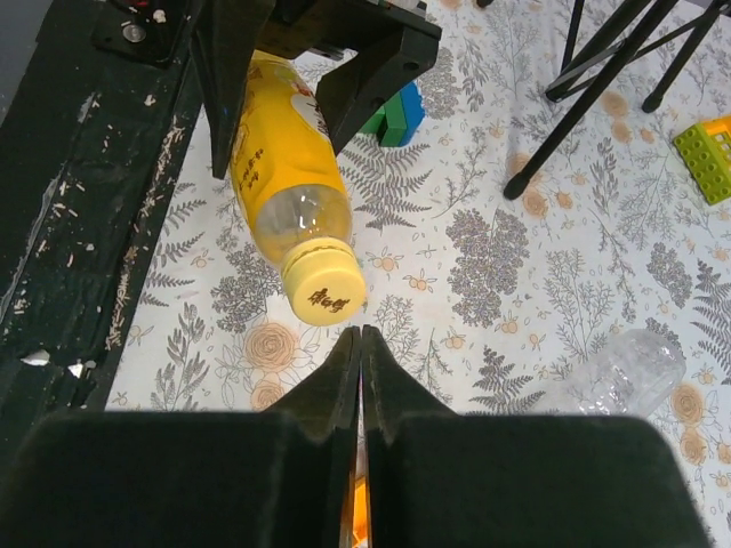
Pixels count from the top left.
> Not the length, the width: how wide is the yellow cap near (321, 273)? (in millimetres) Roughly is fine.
29 mm
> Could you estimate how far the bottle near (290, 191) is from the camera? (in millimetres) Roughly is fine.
184 mm
